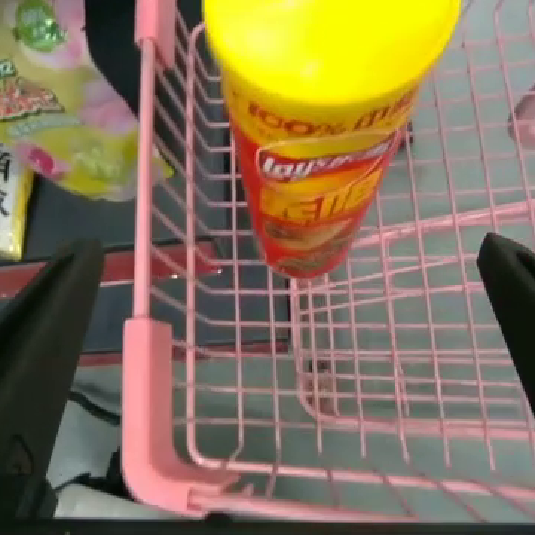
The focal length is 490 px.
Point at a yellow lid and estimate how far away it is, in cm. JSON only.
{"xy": [330, 52], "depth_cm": 12.1}
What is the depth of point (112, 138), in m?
0.40
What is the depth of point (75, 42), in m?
0.32
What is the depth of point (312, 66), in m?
0.12
